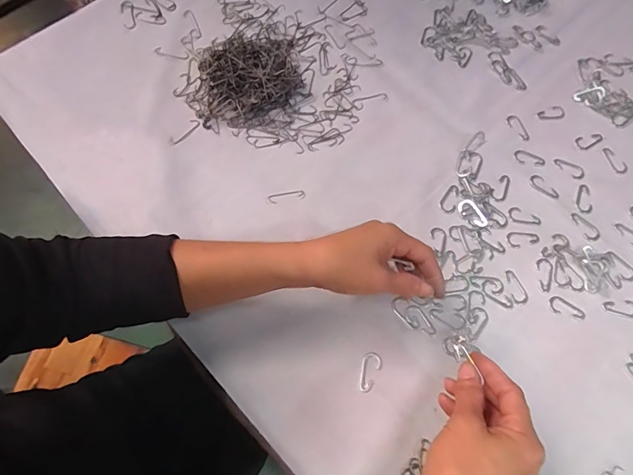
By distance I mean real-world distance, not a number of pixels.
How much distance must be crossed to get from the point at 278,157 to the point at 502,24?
364mm

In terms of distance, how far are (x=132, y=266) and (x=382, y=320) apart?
23.8 centimetres

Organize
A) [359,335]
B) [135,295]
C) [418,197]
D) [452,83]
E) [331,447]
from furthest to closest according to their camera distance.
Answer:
[452,83], [418,197], [359,335], [331,447], [135,295]

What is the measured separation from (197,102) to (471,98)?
1.102 ft

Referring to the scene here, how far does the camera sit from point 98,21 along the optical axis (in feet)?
1.657

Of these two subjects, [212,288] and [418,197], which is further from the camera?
[418,197]

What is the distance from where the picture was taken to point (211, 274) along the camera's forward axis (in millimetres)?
309

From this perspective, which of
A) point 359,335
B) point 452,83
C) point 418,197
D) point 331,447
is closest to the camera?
point 331,447

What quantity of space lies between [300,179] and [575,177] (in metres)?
0.322

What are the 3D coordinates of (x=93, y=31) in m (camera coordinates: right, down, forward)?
(-0.285, -0.263, 0.500)

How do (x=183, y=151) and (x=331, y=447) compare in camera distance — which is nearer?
(x=331, y=447)

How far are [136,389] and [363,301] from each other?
0.841ft

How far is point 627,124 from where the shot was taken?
0.483 m

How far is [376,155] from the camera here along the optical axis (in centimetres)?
46.2

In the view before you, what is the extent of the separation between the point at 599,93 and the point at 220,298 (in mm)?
523

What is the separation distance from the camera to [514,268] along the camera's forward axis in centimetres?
41.7

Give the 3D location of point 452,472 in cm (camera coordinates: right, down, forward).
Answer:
(8.5, 14.6, 24.3)

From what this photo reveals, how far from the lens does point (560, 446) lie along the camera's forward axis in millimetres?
360

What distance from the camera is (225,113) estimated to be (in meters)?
0.459

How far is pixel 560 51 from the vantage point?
519 mm

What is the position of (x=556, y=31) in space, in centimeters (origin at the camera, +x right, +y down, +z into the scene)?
(32.4, -27.9, 52.9)

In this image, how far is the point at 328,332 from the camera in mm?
389
